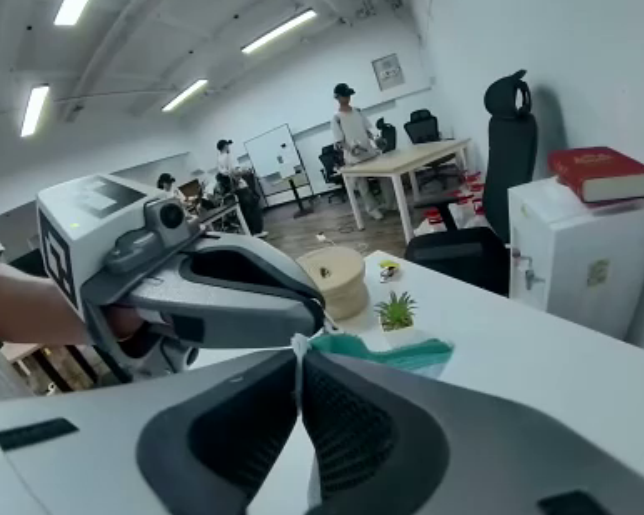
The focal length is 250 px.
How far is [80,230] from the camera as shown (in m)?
0.10

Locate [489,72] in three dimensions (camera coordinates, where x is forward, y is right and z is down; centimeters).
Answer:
(115.9, 106.0, -109.3)

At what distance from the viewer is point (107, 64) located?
219.8 centimetres

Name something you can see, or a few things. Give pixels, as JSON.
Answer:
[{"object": "pouch", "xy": [417, 354]}]

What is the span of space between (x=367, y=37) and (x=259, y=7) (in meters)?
1.99

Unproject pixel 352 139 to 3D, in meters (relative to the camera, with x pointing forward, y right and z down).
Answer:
(2.721, 0.375, -1.363)

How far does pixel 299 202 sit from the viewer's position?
15.261 feet

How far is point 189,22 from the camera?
2.41 m

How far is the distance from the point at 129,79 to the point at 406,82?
4989 millimetres

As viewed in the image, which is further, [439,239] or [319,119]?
[319,119]

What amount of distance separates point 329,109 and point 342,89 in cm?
205.1

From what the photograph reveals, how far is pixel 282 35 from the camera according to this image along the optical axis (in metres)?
3.50

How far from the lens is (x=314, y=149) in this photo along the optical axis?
4.90m

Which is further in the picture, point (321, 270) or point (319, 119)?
point (319, 119)

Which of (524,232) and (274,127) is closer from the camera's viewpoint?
(524,232)

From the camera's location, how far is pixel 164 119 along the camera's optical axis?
15.779ft

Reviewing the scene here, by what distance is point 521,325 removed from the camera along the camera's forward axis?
0.35 metres

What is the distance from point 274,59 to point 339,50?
4.449 feet
